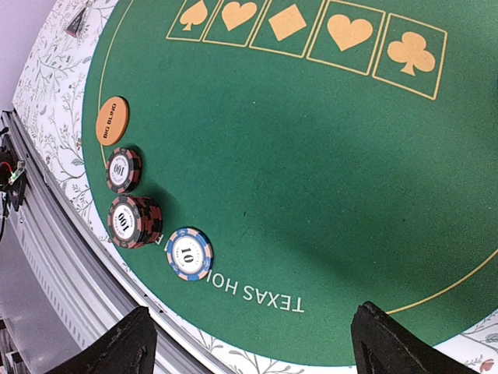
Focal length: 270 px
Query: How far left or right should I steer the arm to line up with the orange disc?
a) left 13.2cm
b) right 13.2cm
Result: a)
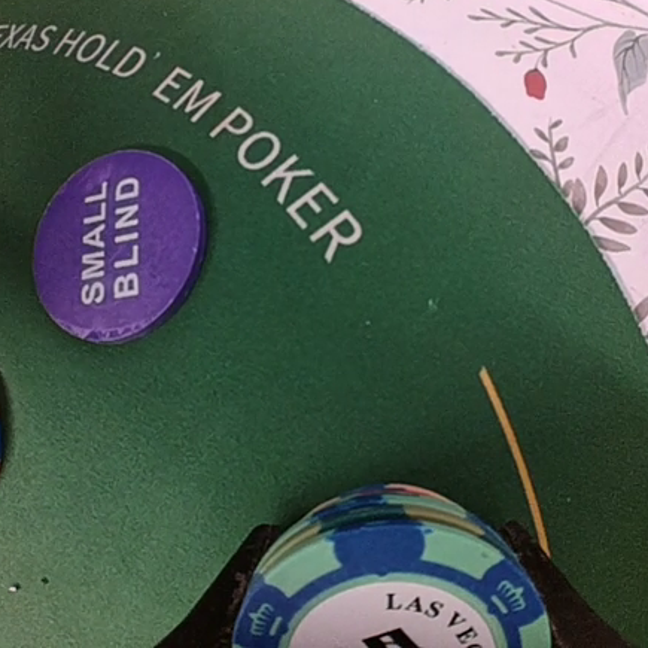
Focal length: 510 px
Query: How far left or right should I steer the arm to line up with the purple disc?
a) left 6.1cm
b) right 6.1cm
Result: a)
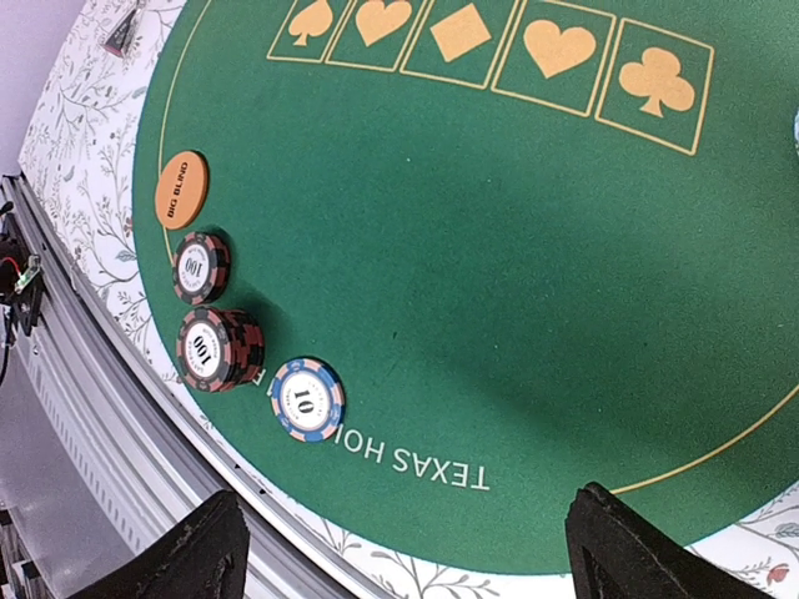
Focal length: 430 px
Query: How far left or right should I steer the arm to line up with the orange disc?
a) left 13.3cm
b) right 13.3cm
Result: a)
